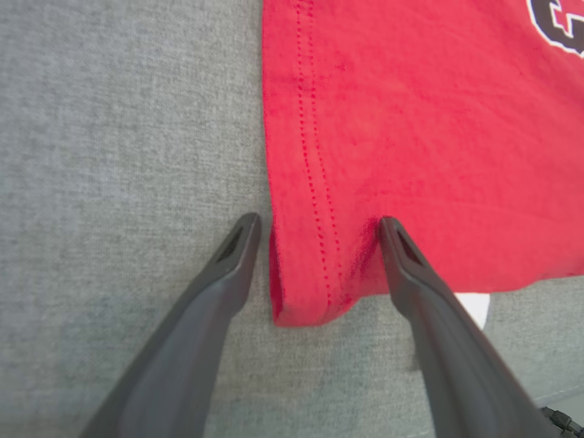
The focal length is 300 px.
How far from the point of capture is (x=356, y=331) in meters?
0.100

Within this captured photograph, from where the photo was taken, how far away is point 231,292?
77 millimetres

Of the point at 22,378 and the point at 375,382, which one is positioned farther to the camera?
the point at 375,382

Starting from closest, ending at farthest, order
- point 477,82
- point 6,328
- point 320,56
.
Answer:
point 6,328, point 320,56, point 477,82

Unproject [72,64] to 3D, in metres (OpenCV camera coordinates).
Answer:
(-0.060, -0.043, 0.081)

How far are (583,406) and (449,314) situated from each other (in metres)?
0.146

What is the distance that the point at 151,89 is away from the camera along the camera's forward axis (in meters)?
0.086

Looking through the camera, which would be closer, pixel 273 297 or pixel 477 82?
pixel 273 297

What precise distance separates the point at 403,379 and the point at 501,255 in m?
0.063

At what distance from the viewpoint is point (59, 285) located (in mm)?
79

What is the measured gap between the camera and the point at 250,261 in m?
0.085

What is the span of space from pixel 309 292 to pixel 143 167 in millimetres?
60

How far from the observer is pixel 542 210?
0.122 metres

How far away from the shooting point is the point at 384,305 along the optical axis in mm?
103

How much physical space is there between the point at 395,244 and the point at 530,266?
3.15 inches

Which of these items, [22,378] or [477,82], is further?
[477,82]

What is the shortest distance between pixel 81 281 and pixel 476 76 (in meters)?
0.160

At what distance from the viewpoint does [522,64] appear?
13.0cm

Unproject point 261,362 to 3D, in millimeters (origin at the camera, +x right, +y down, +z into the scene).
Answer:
(-9, 44, 93)

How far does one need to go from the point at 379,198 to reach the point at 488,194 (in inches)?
2.02

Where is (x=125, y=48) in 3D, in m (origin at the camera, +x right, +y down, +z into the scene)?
(-0.048, -0.049, 0.085)

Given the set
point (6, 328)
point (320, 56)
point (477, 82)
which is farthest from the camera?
point (477, 82)

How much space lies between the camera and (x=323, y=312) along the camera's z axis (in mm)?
93
